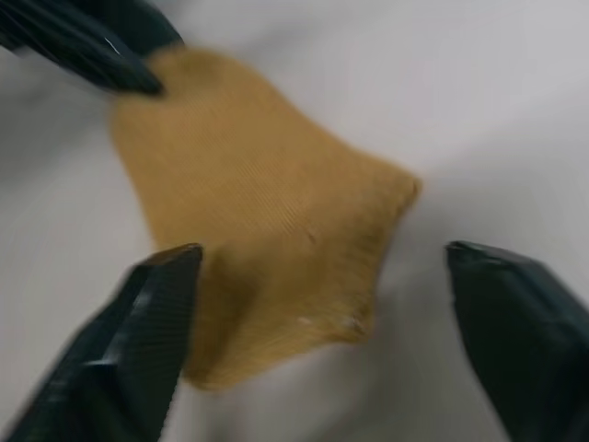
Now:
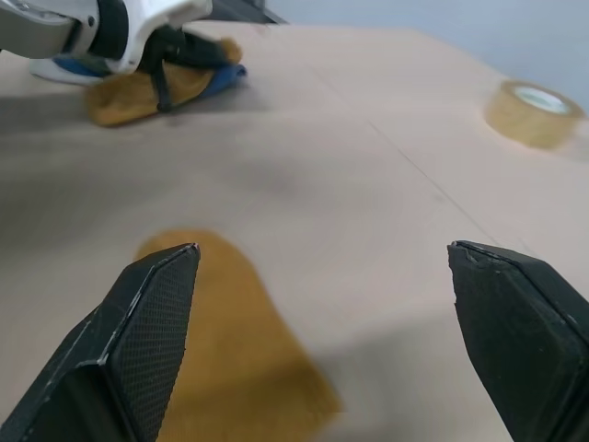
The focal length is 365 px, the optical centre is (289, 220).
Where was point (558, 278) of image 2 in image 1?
on the gripper
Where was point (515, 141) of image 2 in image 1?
out of view
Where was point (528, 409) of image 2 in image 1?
on the gripper
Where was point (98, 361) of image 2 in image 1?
on the gripper
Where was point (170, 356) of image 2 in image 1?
on the gripper
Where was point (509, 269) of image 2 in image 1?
on the gripper
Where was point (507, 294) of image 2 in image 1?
on the gripper
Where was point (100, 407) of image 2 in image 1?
on the gripper
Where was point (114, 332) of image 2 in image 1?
on the gripper
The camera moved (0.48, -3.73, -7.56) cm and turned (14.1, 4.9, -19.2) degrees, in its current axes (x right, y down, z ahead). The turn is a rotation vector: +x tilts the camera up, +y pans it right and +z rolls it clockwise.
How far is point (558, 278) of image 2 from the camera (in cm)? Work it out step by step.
Match in image 1: it moves with the camera, so can't triangulate
Depth by eye ≈ 7.0 cm
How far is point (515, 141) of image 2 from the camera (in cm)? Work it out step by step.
Match in image 1: out of view, so can't triangulate
Depth by eye ≈ 46.3 cm
